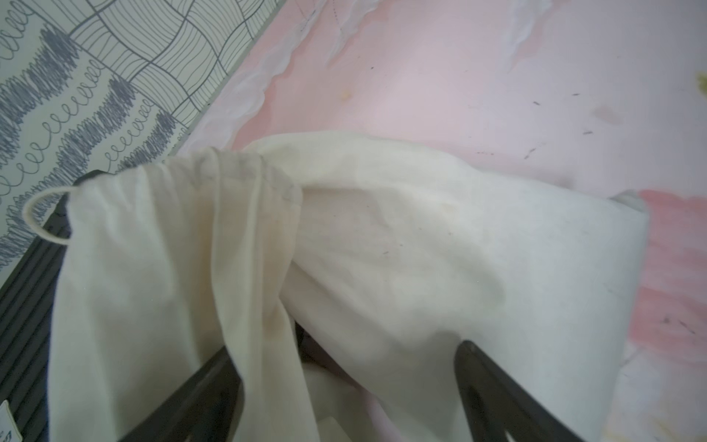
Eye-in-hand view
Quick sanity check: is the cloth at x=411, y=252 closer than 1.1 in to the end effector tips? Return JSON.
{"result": false}
